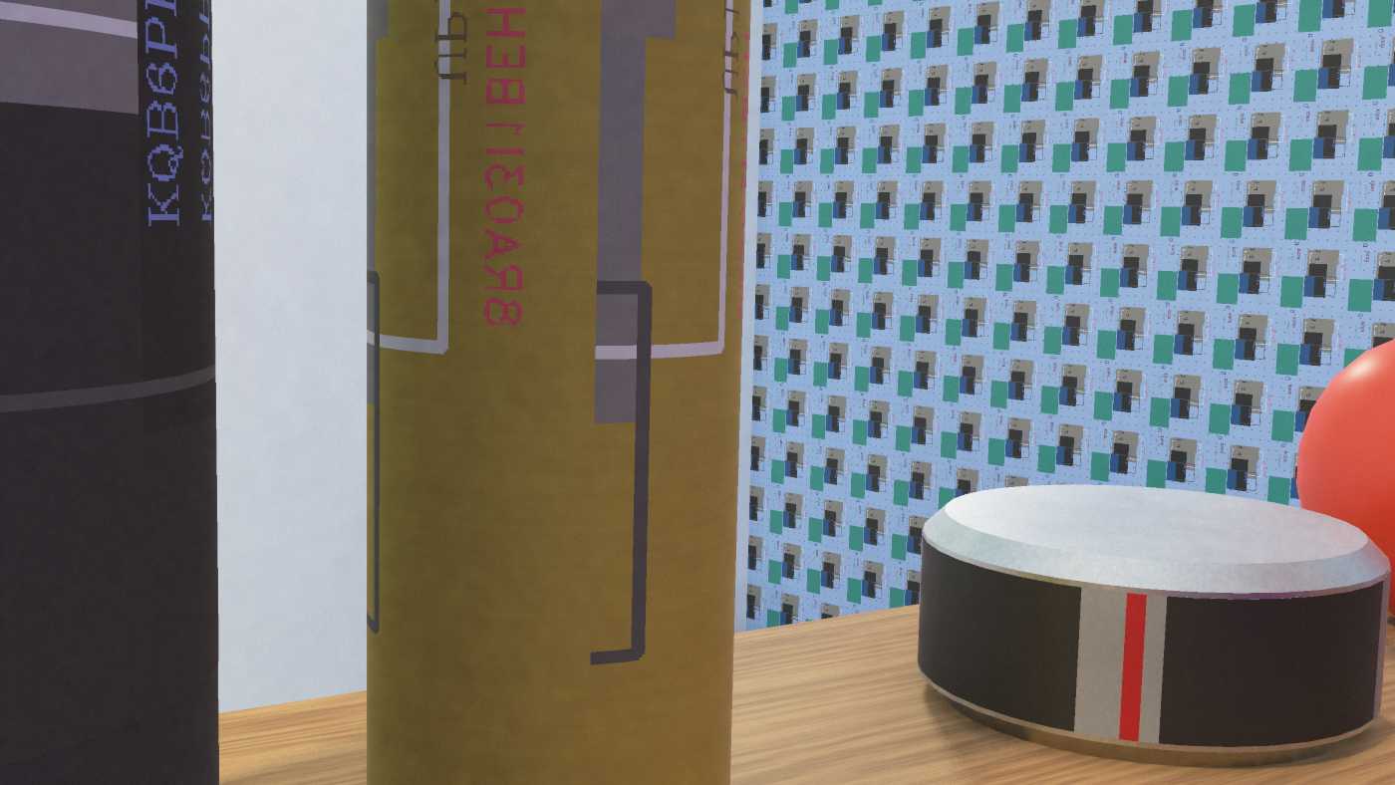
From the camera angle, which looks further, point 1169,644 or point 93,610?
point 1169,644

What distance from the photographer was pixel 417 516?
203 mm

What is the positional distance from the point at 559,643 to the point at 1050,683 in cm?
10.2

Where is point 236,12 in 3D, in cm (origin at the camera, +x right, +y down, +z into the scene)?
(-103.8, -85.6, 349.3)

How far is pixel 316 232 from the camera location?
369.1cm

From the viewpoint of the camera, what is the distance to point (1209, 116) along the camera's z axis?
3.737 meters

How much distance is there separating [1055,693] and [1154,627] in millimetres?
21

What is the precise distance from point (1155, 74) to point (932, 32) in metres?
0.697

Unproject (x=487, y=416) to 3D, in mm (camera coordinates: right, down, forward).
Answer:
(-27, 3, 197)

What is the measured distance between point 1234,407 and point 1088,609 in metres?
3.689

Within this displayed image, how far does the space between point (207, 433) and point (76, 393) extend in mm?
24

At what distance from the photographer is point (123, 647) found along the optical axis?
0.485ft

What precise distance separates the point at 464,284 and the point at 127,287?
0.056m

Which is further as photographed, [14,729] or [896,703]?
[896,703]

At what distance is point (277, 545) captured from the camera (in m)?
3.696

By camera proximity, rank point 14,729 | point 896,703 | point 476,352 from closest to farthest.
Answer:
point 14,729 < point 476,352 < point 896,703

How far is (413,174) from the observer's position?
0.653 ft

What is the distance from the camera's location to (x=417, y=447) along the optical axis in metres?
0.202

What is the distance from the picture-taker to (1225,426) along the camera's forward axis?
3757 mm

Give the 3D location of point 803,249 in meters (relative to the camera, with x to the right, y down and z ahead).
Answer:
(0.319, -0.430, 4.662)

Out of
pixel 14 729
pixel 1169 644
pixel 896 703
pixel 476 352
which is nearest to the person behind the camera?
pixel 14 729

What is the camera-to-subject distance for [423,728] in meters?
0.206

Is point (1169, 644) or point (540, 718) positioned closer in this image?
point (540, 718)
